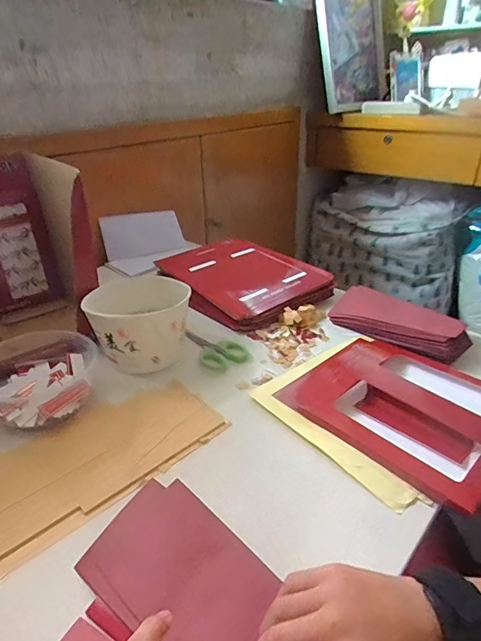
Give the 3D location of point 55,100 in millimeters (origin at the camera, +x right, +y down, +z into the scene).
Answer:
(-335, -400, 777)

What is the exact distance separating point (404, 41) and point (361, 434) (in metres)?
1.459

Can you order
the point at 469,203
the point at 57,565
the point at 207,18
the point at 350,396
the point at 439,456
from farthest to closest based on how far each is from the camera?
the point at 469,203
the point at 207,18
the point at 350,396
the point at 439,456
the point at 57,565

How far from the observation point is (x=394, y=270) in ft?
4.583

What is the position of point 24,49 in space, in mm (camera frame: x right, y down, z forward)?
(-361, -454, 716)

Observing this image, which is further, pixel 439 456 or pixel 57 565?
pixel 439 456

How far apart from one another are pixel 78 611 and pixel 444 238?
1311 millimetres

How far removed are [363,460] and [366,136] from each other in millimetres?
1117

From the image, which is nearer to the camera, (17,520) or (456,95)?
(17,520)

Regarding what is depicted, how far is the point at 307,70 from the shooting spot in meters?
1.254

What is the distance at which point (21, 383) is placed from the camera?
1.662ft

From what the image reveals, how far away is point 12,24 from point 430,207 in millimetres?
1144

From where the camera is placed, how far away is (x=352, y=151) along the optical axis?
1358mm

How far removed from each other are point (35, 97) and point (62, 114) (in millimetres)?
54

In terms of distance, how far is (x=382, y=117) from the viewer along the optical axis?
1.295 metres

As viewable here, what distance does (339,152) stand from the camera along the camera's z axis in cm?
138.7

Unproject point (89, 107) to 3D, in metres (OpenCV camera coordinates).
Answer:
(-0.292, -0.413, 0.830)

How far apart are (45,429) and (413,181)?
4.125 ft

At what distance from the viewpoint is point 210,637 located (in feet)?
0.972

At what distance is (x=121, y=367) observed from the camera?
0.573 m

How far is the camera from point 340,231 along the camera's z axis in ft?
4.809

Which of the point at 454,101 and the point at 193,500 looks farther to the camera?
the point at 454,101

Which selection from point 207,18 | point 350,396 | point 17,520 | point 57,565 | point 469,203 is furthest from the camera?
point 469,203
